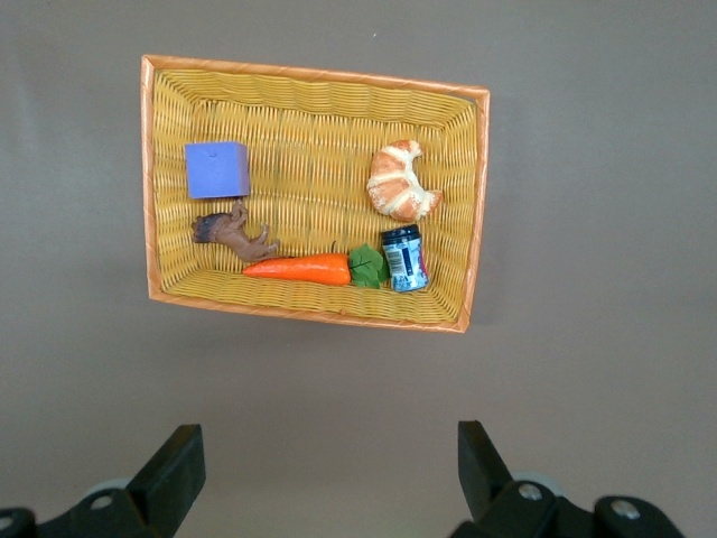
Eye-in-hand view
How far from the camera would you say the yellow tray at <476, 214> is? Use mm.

514

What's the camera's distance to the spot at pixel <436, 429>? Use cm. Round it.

62

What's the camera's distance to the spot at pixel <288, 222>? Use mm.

576

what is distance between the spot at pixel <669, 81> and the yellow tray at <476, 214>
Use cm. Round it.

31

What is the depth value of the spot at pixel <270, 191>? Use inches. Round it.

22

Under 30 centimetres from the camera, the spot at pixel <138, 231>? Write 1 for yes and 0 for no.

0

